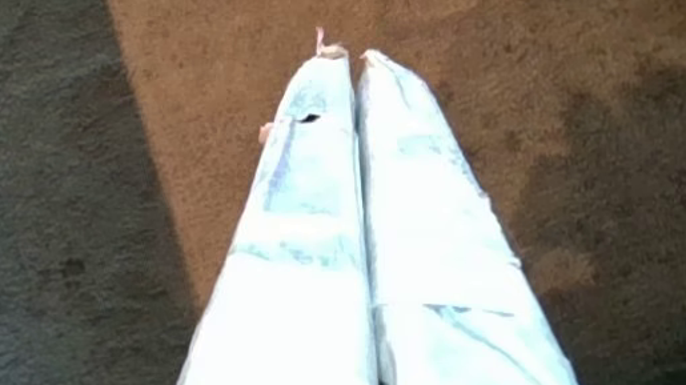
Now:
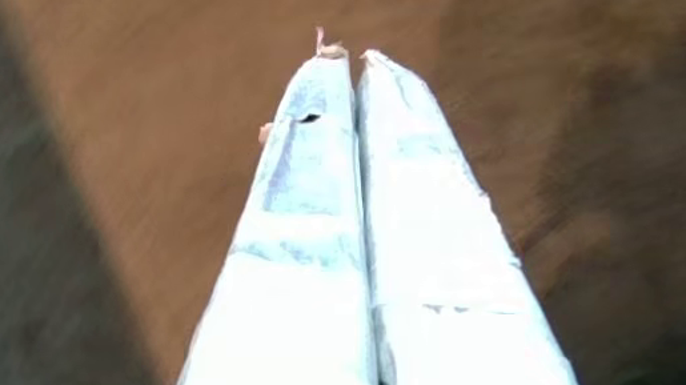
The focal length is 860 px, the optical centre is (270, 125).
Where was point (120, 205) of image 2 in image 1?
[180, 146]
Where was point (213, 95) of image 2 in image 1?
[287, 44]
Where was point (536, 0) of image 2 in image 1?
out of view
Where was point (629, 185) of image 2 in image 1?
out of view
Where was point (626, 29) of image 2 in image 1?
out of view
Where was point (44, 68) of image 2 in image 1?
out of view
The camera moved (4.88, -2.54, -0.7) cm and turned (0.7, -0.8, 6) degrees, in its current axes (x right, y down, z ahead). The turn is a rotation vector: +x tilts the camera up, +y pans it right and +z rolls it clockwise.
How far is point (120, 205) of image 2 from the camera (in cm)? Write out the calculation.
In image 1: (180, 146)
Lens distortion: small
With the camera's turn undone = (180, 146) rotated by (-0.7, 0.8, -6) degrees = (195, 165)
Parallax in x = 195 - 120 = 75 px
Pixels from centre = 195 - 270 = -75 px
Depth = (focal length × move right - pixels from centre × move ahead) / parallax = (860 × 4.88 - (-75) × (-0.7)) / 75 = (4196.8 - 52.5) / 75 = 4144.3 / 75 = 55.3 cm
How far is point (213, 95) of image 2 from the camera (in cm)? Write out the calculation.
In image 1: (287, 44)
Lens distortion: small
With the camera's turn undone = (287, 44) rotated by (-0.7, 0.8, -6) degrees = (291, 53)
Parallax in x = 291 - 213 = 78 px
Pixels from centre = 291 - 270 = 21 px
Depth = (focal length × move right - pixels from centre × move ahead) / parallax = (860 × 4.88 - 21 × (-0.7)) / 78 = (4196.8 - (-14.7)) / 78 = 4211.5 / 78 = 54.0 cm
